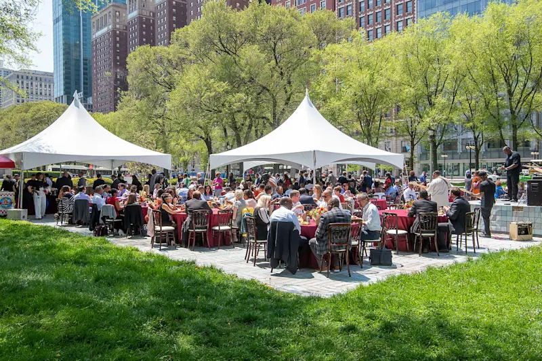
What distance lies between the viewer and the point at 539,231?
44.1 feet

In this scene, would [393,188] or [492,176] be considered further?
[492,176]

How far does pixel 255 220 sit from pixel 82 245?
4027 millimetres

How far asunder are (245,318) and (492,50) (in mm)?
29079

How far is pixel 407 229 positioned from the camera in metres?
10.7

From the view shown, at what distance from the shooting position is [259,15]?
115ft

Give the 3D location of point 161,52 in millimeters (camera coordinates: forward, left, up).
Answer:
(40281, 10172, 11872)

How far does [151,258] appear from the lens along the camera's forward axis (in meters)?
8.67

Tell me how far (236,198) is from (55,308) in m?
6.69

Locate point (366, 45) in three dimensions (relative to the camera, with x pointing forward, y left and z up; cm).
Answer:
(3372, -746, 1047)

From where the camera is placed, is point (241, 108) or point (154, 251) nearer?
point (154, 251)

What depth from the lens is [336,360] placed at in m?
4.19

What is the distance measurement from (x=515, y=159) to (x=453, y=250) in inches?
257

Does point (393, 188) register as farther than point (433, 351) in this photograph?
Yes

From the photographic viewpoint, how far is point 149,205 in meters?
12.9

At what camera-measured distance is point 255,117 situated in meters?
34.7

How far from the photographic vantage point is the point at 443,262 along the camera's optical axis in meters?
9.41

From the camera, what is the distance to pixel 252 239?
9.48 m

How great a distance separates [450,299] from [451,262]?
11.2 feet

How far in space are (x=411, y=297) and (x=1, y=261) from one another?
695cm

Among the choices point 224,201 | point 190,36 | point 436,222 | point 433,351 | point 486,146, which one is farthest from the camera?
point 486,146

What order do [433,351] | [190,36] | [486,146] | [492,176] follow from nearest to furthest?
[433,351], [492,176], [190,36], [486,146]

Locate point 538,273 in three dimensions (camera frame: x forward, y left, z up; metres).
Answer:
(7.69, -4.75, -1.64)
